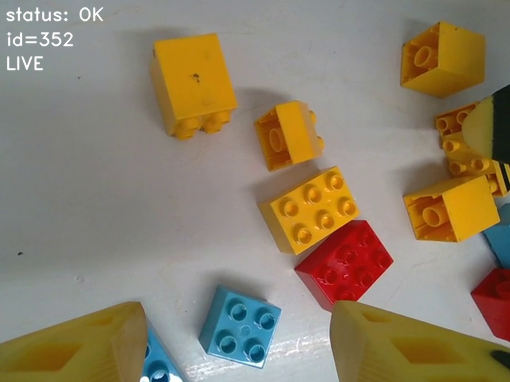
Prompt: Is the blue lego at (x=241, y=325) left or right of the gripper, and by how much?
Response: right by 0.1 inches

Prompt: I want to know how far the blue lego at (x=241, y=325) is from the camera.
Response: 6.7 inches

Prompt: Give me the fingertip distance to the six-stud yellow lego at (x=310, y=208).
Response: 4.2 inches

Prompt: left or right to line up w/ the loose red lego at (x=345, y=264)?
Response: right

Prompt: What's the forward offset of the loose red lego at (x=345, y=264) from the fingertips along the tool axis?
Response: 3.4 inches

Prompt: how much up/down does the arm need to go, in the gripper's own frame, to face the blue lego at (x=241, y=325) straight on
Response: down by 2.5 inches

